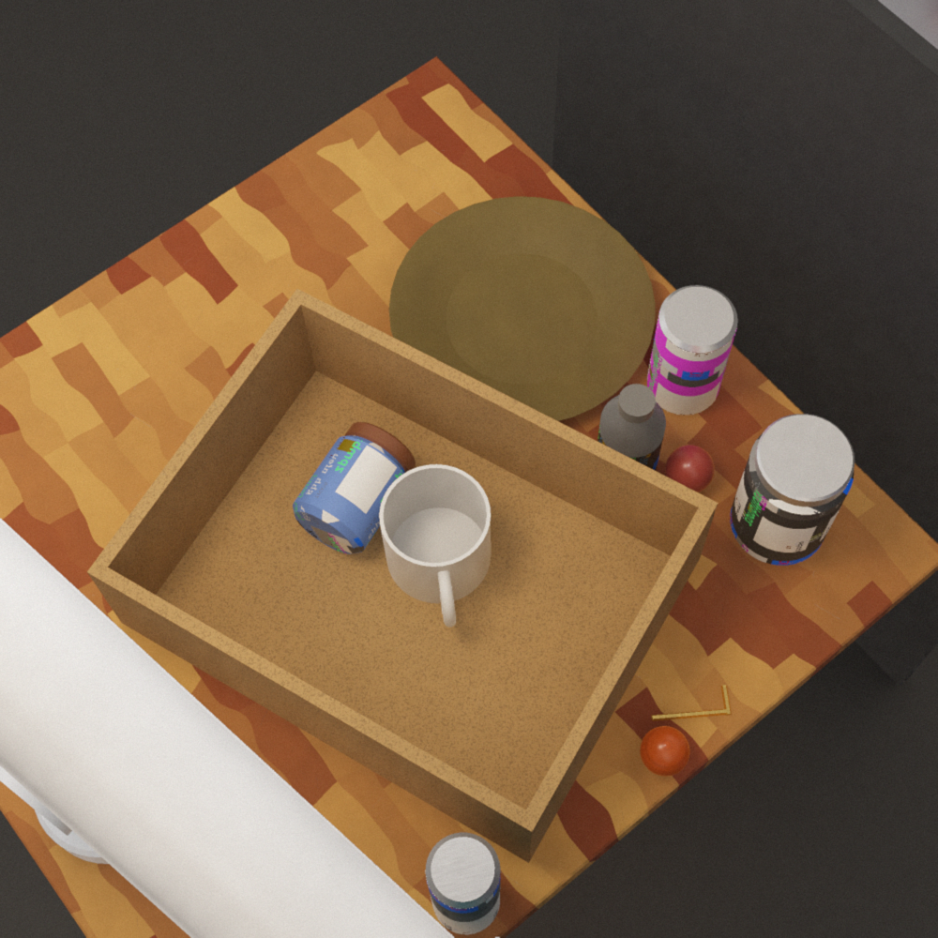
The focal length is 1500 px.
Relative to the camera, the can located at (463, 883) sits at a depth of 106 cm.
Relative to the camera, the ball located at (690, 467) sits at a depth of 129 cm.
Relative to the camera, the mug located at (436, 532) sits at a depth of 131 cm.
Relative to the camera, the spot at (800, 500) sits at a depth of 118 cm.
